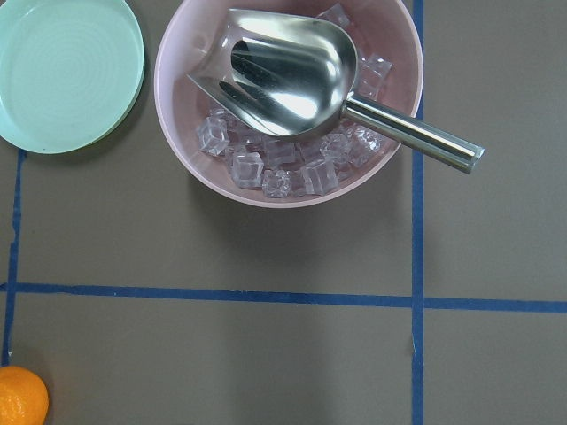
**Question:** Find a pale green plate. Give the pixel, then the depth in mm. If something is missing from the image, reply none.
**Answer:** x=63, y=71, 429mm

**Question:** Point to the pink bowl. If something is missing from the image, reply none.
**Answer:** x=163, y=88

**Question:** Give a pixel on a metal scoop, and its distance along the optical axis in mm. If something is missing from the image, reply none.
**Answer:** x=293, y=74, 318mm

